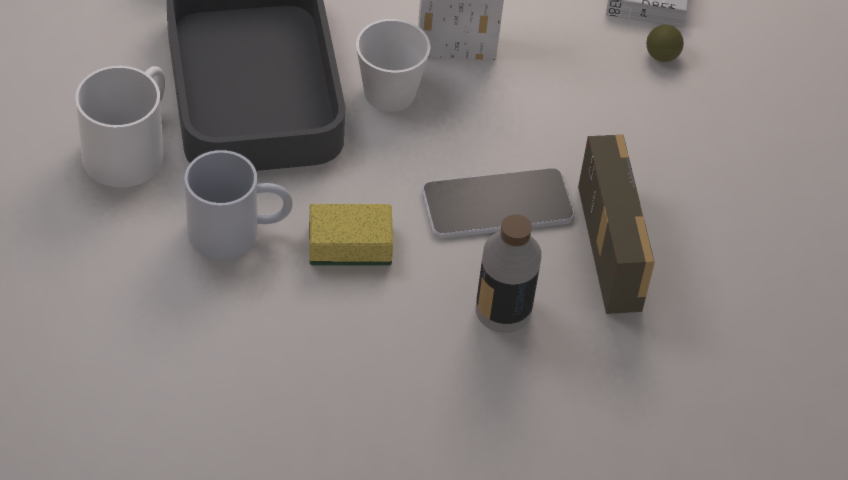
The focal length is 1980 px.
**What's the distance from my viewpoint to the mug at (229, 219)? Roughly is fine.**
Approximately 2.0 m

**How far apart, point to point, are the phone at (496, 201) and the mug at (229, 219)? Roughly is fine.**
Approximately 0.3 m

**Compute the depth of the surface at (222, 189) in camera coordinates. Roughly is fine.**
Approximately 2.1 m

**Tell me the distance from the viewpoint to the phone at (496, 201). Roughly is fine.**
Approximately 2.1 m

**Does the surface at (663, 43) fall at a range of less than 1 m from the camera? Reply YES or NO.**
NO

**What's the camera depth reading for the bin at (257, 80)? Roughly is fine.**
Approximately 2.2 m

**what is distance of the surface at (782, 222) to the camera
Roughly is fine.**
Approximately 2.1 m

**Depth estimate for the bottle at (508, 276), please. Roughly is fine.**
Approximately 1.9 m

